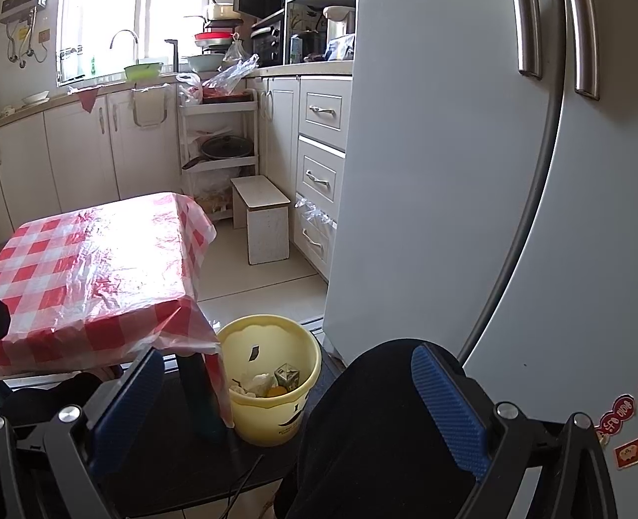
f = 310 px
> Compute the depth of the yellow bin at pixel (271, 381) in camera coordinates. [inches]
27.0
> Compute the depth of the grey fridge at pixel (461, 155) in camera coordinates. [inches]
14.1
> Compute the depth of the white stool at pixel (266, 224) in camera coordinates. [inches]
47.1
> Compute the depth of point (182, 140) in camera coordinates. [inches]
54.9
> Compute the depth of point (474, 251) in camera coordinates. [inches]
14.8
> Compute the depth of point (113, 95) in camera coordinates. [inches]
43.6
